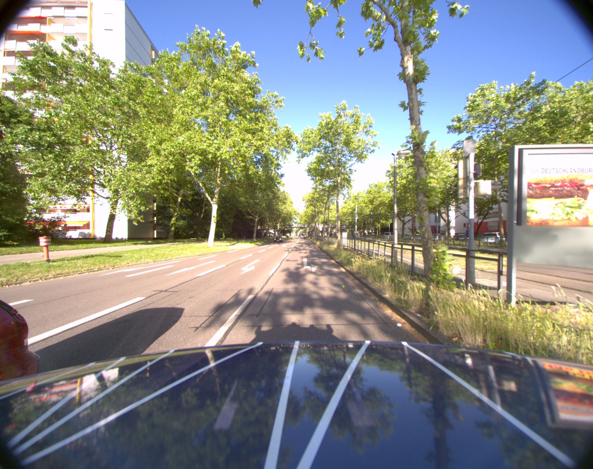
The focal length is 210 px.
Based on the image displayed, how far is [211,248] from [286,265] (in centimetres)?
1329

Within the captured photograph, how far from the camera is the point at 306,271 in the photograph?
30.8 feet

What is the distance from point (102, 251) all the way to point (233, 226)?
37749mm

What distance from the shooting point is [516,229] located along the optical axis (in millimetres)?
3197

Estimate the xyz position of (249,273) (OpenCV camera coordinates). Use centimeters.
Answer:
(-215, 165, 937)

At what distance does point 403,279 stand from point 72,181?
76.5 ft

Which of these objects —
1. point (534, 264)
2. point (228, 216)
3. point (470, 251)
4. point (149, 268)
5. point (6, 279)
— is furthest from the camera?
point (228, 216)

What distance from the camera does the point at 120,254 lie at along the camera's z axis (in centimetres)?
1394

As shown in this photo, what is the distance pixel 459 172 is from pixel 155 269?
45.2 feet

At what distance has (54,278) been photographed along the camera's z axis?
27.6 ft

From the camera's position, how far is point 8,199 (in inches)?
533

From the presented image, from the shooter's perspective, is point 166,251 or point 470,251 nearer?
point 470,251

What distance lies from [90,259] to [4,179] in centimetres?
942

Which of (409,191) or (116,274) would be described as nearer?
(116,274)

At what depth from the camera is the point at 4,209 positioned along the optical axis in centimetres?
1329

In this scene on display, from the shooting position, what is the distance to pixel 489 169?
23.3 metres

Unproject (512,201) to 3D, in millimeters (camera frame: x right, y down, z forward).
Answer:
(3341, -544, 3241)

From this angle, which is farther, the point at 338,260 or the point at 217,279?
the point at 338,260

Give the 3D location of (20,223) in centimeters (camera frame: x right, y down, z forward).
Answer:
(-1879, -92, 1411)

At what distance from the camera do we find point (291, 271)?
955cm

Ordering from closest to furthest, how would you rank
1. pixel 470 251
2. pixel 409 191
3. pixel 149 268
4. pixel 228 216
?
pixel 470 251
pixel 149 268
pixel 409 191
pixel 228 216

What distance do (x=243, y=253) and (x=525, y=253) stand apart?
18923 millimetres

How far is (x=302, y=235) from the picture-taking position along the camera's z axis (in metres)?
78.4
